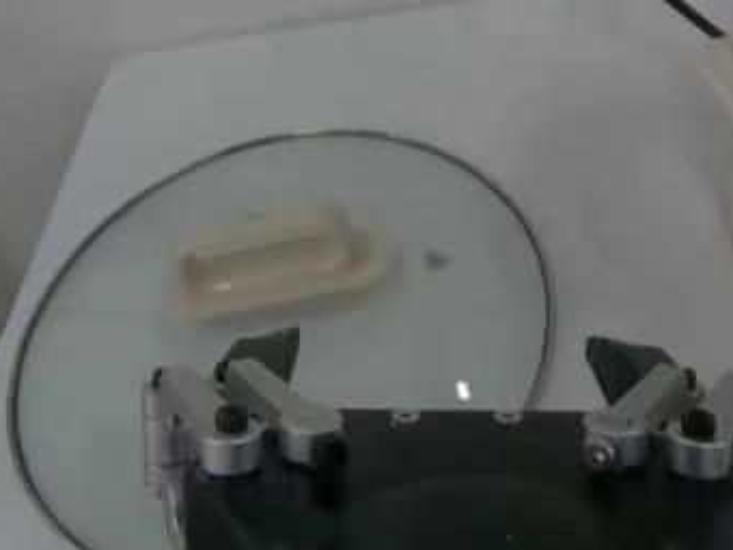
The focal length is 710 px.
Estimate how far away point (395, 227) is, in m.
0.405
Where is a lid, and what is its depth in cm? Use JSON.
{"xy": [339, 234], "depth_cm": 33.9}
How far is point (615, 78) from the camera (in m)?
0.492
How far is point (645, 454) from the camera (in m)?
0.149
